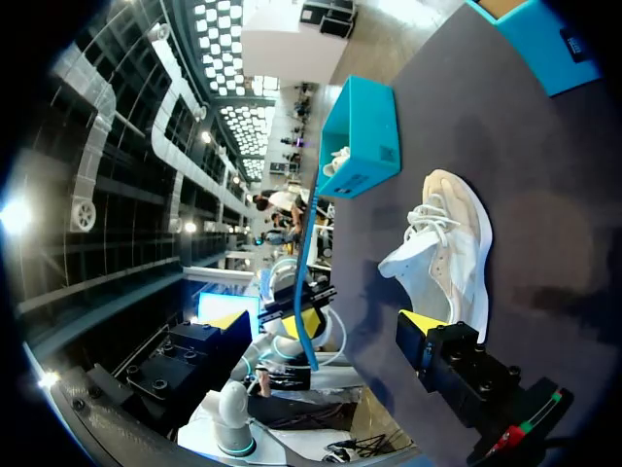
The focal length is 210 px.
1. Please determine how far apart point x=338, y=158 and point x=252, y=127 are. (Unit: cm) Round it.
776
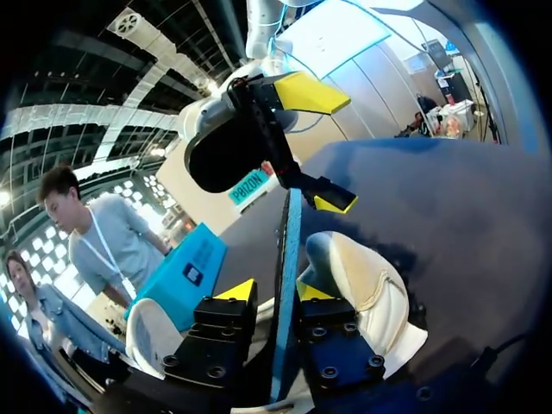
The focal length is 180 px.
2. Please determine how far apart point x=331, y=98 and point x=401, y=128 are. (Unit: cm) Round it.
262
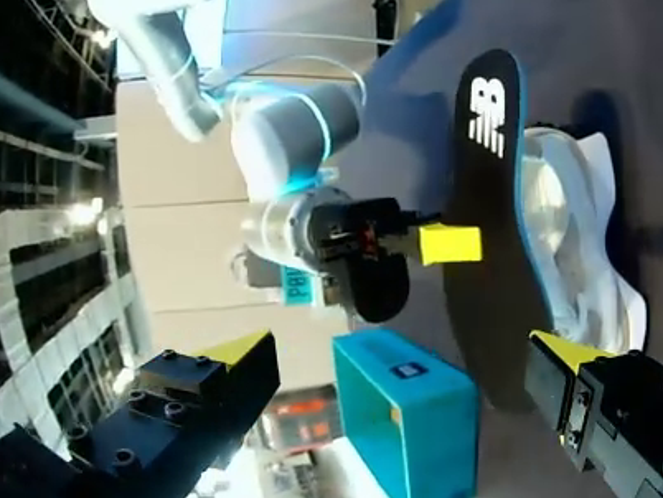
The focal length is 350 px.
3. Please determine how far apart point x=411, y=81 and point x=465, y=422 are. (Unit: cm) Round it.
63
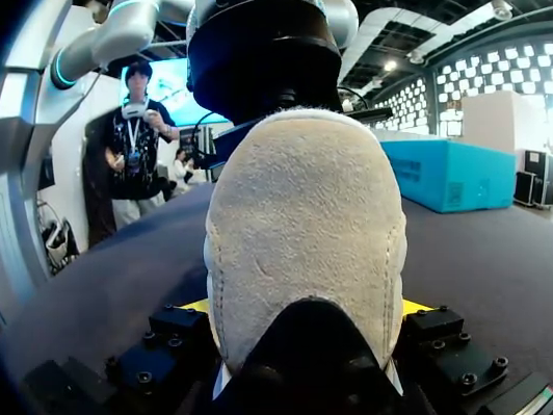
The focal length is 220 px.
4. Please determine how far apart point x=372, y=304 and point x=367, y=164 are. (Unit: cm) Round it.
4
